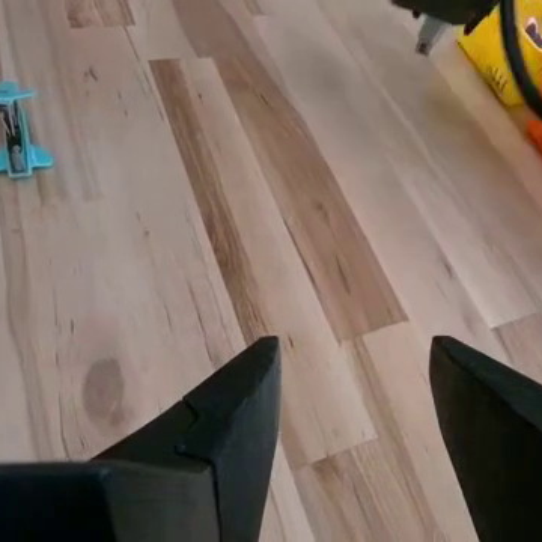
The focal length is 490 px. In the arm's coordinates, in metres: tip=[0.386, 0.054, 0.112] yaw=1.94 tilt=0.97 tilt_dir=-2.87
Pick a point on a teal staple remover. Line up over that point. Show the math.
Teal staple remover: at (21, 157)
Where the gripper would land: (301, 472)
Error right in the image ≈ -0.158 m
Error up in the image ≈ 0.150 m
Image right, in the arm's axes = (cos(yaw), sin(yaw)) = (cos(1.94), sin(1.94)) = (-0.361, 0.933)
Image up, in the arm's axes = (-sin(yaw), cos(yaw)) = (-0.933, -0.361)
Move = error right · image right + error up · image up = -0.158 · (-0.361, 0.933) + 0.150 · (-0.933, -0.361) = (-0.083, -0.202) m
Goal = tip + move = (0.386, 0.054) + (-0.083, -0.202) = (0.303, -0.148) m
Distance to move = √((-0.083)² + (-0.202)²) = 0.218 m
Lined up to begin with (within 0.02 m)? 0.218 ≥ 0.02, so no
